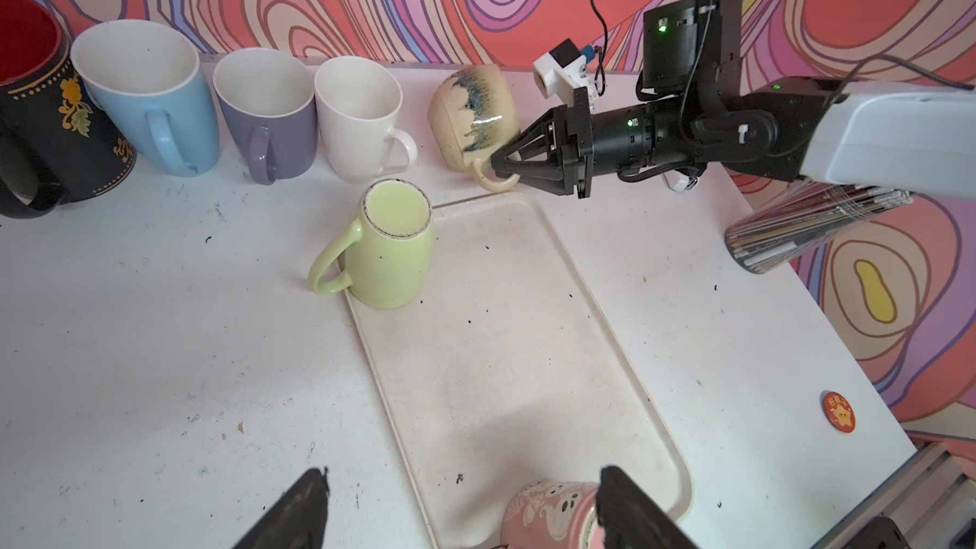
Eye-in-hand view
For 'the gripper does not have the handle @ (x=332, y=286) on its ___ side' to be inaccurate in the camera view, which word goes in the blank, left or right?

left

Which direction, right or left, do you sweep the handle to get it farther from the gripper, as the camera sees it?

left

Which of the handle or the cream round ceramic mug @ (x=472, y=115) sits with a smaller gap to the image's lower border?

the handle

